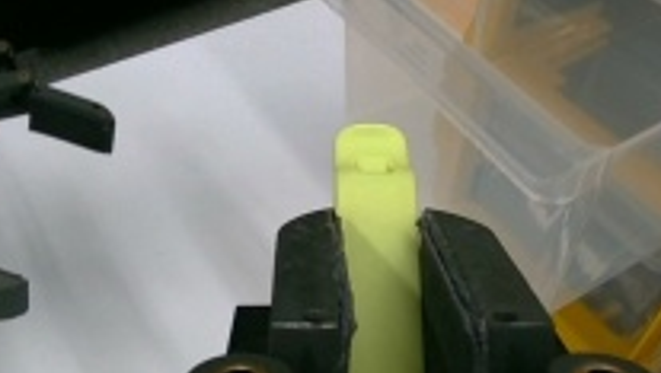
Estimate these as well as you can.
Say whether the spot at pixel x=196, y=74 is located less than 20 centimetres from the camera that shot this. no
Say whether the spot at pixel x=502, y=52 is located less than 57 centimetres from the camera that shot this. yes
Say whether the spot at pixel x=221, y=1 is located less than 220 centimetres from the camera that shot this. yes
Say whether the spot at pixel x=365, y=46 is located less than 36 centimetres from the camera that shot this. yes
Say whether the spot at pixel x=158, y=349 is located less than 80 centimetres from the camera that shot this. yes
Say whether the spot at pixel x=502, y=231 is located less than 9.5 centimetres from the camera that shot this. no
Estimate the true distance between the spot at pixel x=158, y=349 and the spot at pixel x=365, y=46. Give it in cm. Don't use digits. nineteen centimetres
Please tell me the depth of the spot at pixel x=534, y=263 as seen from the camera. Give it in cm. Don't use digits. twenty-one centimetres
